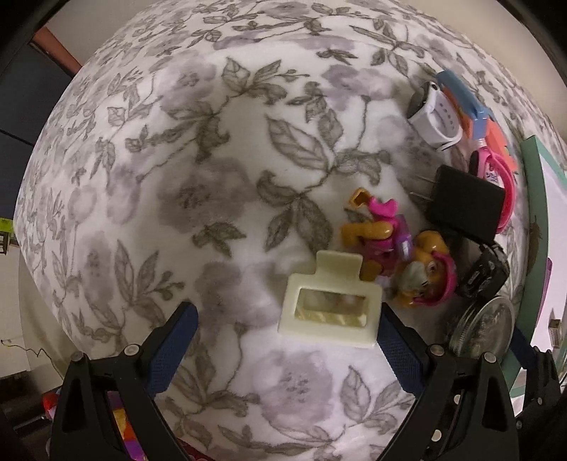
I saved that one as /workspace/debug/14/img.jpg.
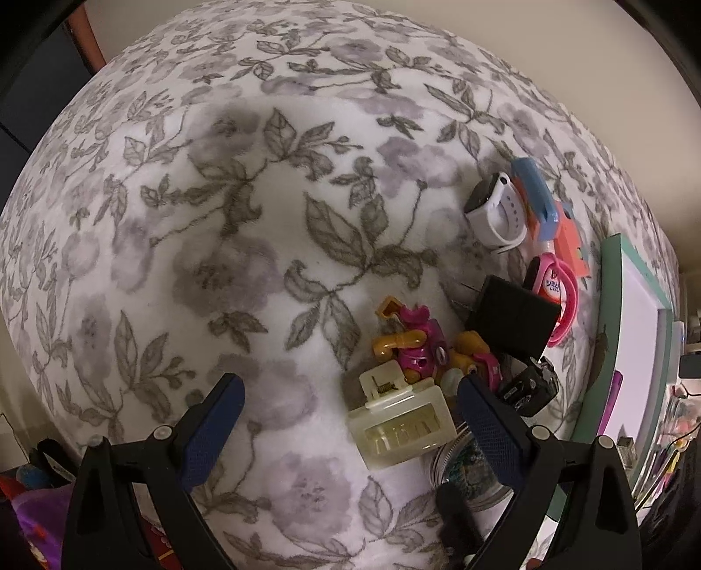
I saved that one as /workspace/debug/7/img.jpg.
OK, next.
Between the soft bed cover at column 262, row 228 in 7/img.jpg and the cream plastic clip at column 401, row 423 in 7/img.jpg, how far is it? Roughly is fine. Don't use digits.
six inches
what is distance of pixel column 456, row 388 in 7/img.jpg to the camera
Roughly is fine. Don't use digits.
five inches
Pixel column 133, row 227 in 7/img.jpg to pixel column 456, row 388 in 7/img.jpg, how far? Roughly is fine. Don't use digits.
ten inches
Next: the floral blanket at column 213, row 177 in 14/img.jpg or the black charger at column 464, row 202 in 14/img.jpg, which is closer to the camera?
the black charger
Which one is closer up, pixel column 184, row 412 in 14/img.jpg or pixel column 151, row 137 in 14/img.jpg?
pixel column 184, row 412 in 14/img.jpg
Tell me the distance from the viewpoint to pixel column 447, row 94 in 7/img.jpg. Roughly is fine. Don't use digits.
eight inches
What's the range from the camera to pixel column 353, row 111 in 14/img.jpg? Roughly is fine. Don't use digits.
five inches
